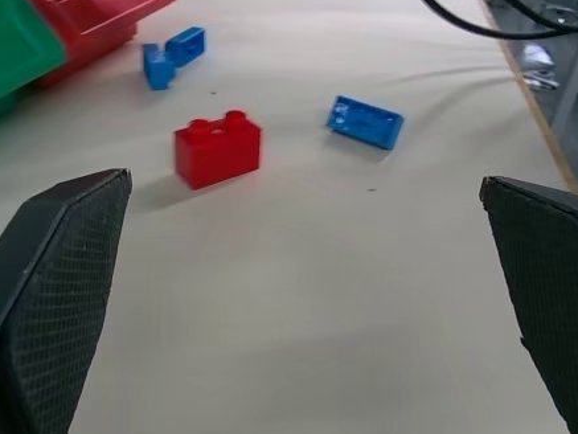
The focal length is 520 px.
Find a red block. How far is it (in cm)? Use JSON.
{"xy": [220, 147], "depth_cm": 20.5}
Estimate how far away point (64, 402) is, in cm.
6.9
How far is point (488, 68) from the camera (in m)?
0.33
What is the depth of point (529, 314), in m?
0.08
